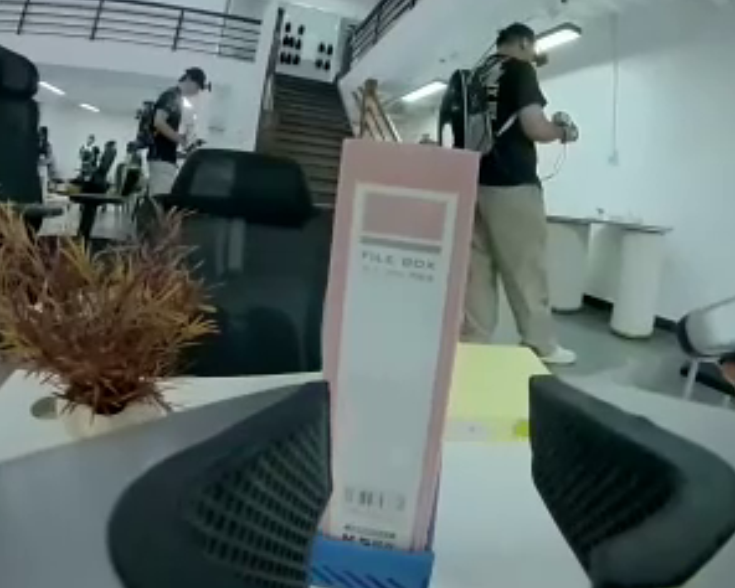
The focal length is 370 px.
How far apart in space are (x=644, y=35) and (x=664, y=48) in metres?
0.23

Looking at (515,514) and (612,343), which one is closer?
(515,514)

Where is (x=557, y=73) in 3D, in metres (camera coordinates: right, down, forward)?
(1.823, -2.091, 2.870)

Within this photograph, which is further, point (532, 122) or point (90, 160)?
point (90, 160)

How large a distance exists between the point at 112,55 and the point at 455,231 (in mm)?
6548

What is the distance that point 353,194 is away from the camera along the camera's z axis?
0.15m

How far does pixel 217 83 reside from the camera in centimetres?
477.7

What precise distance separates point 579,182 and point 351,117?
337.5 centimetres

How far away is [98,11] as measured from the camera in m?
3.91

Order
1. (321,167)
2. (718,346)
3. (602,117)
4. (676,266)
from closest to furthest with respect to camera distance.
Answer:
1. (718,346)
2. (676,266)
3. (602,117)
4. (321,167)

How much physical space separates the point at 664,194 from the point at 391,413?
2.99 m

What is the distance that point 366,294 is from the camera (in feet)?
0.51

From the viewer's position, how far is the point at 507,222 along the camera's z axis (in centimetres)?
160.2

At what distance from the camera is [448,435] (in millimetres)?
486

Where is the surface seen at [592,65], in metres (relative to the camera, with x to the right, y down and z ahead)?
(1.976, -1.960, 2.496)

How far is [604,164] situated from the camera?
257.1 centimetres

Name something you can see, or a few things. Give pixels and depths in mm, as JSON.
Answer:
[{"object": "tall pink folder", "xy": [401, 336], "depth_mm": 157}]

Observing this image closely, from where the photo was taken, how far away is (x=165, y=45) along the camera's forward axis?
179.26 inches
